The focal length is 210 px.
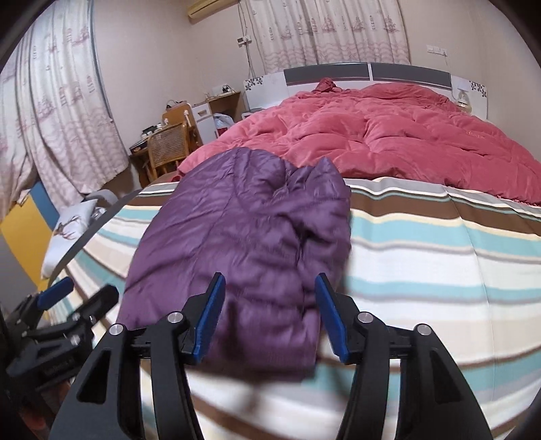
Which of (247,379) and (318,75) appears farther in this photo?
(318,75)

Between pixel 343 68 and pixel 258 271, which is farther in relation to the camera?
pixel 343 68

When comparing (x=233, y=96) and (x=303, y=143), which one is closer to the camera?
(x=303, y=143)

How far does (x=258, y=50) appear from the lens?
181.7 cm

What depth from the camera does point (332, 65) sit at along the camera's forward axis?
5.317 feet

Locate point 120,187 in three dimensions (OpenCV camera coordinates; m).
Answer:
(-1.443, -0.370, 1.579)

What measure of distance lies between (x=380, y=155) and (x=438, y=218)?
0.927 ft

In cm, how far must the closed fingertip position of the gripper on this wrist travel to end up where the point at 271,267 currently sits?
1.6

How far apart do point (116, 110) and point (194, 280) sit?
7.052 ft

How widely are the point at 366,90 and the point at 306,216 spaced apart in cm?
190.9

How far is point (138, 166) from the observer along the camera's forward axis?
67.10 inches

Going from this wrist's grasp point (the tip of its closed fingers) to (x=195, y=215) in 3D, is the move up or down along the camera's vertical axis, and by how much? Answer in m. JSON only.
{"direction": "up", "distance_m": 0.048}

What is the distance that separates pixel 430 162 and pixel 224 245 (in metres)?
0.534

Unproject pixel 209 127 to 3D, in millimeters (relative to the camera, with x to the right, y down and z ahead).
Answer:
(-652, -1040, 1943)

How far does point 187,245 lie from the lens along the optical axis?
182 millimetres

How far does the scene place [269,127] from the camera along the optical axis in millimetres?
800

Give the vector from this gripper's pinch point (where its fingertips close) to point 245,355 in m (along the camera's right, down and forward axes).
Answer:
(-0.018, 0.051, -0.009)

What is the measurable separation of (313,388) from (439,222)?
0.274 meters

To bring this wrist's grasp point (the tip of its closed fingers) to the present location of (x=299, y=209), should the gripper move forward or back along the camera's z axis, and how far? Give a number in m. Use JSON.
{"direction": "forward", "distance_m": 0.049}

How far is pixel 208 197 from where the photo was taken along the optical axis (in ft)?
0.768

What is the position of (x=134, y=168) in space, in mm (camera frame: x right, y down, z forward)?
(-1363, -573, 1682)

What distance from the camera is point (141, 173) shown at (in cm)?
174.3

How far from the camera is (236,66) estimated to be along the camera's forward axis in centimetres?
204.5

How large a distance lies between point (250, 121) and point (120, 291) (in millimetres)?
882

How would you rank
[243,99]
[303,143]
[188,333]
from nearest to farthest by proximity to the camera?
1. [188,333]
2. [303,143]
3. [243,99]

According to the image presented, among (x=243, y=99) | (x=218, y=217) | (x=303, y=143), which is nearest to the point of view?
(x=218, y=217)

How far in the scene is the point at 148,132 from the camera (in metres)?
1.725
